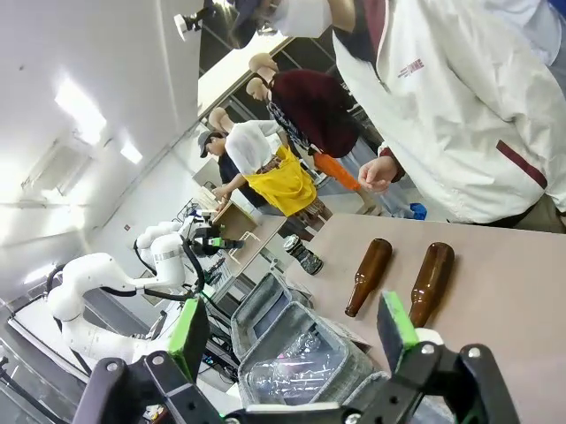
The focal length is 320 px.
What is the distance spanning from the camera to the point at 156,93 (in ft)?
10.975

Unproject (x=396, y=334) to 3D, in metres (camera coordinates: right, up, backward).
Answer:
(0.041, -0.042, -0.108)

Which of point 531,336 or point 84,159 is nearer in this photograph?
point 531,336

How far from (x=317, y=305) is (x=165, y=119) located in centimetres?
421.3

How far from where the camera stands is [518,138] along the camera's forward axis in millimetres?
435

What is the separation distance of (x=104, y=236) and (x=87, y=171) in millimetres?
2389

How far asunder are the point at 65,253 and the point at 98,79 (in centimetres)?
335.5

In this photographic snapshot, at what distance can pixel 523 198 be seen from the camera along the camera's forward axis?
0.484 meters

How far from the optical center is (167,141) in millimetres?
5083

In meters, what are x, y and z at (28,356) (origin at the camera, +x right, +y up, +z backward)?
(-2.749, -1.482, -2.439)

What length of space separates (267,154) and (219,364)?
5.748 ft

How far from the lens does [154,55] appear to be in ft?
8.557

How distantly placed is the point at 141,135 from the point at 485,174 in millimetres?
4253

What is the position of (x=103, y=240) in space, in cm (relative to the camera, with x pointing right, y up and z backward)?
(-325.4, -39.3, -518.3)

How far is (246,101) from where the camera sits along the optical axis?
16.734ft

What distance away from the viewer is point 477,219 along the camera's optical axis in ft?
1.920

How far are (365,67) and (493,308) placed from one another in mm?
494

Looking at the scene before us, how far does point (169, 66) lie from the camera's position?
10.048 feet

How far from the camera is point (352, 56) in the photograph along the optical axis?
0.585m

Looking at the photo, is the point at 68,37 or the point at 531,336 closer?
the point at 531,336

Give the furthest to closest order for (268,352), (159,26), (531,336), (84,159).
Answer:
(84,159) > (159,26) > (268,352) > (531,336)

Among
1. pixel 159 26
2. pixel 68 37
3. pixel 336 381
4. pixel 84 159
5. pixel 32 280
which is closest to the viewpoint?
pixel 336 381
